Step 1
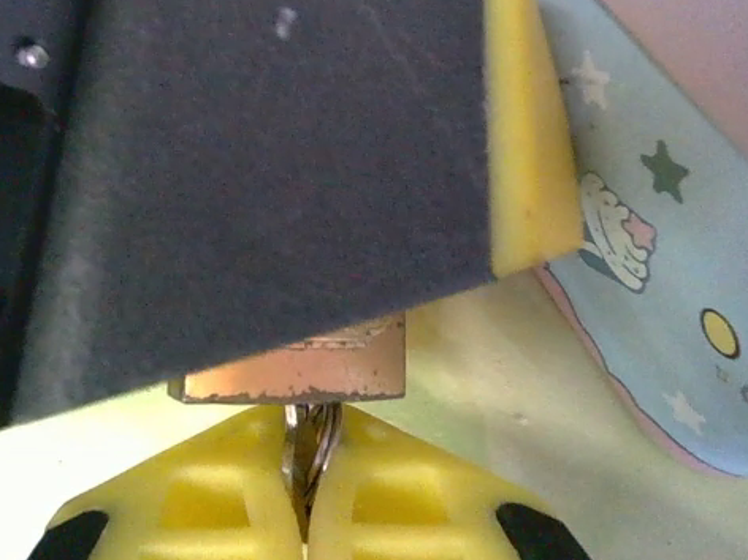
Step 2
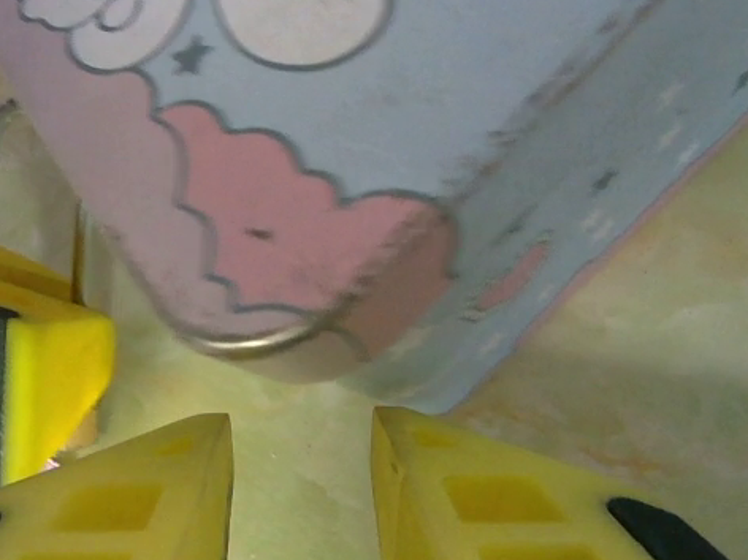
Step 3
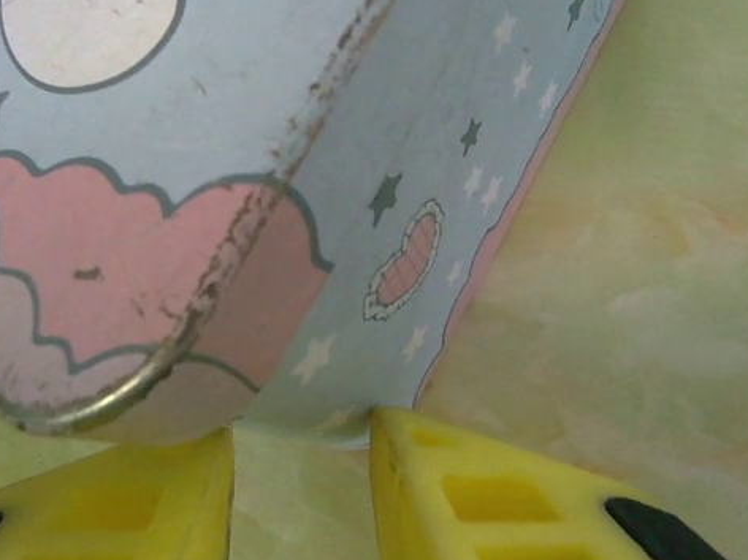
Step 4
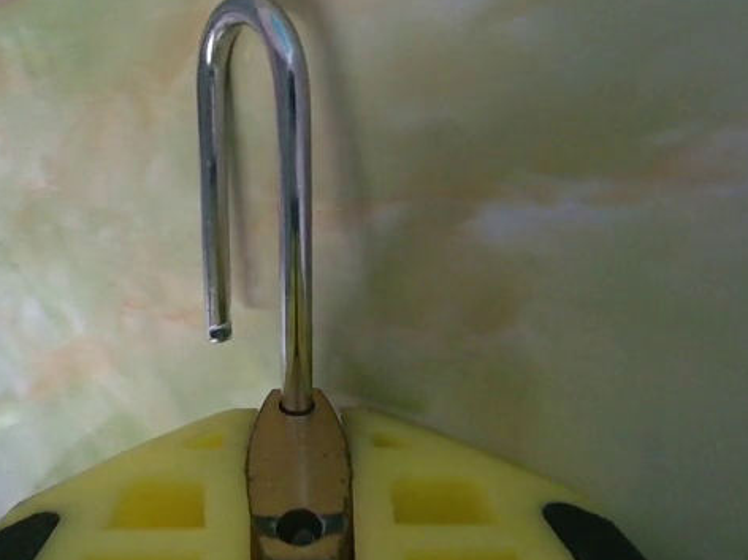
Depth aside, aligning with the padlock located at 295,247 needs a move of 0.1 cm to the left and 3.4 cm up.
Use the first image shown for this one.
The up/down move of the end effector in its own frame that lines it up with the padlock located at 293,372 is 2.8 cm up.
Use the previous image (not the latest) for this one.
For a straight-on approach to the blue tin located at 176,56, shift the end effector 1.2 cm to the left and 6.0 cm up.
